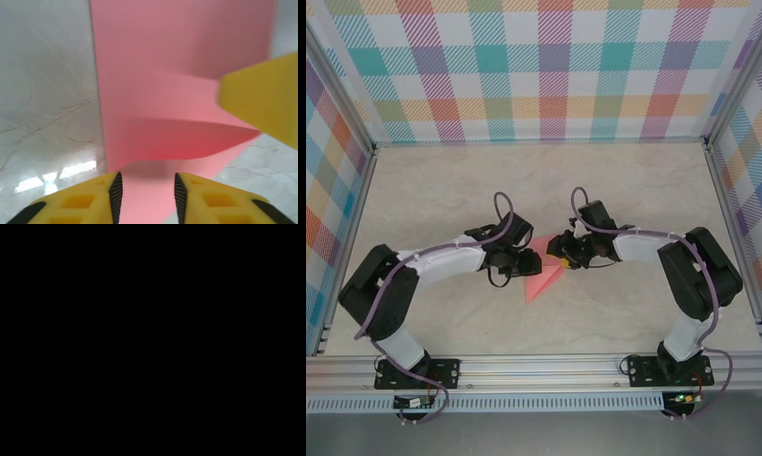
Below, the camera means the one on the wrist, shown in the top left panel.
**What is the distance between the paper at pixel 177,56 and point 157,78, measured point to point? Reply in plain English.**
In the real scene, the paper at pixel 177,56 and point 157,78 are separated by 2.1 cm, point to point.

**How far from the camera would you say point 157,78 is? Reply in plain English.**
Seen from the camera, point 157,78 lies at a depth of 12.6 cm.

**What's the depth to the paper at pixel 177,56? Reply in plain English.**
Measured from the camera, the paper at pixel 177,56 is 12.8 cm away.

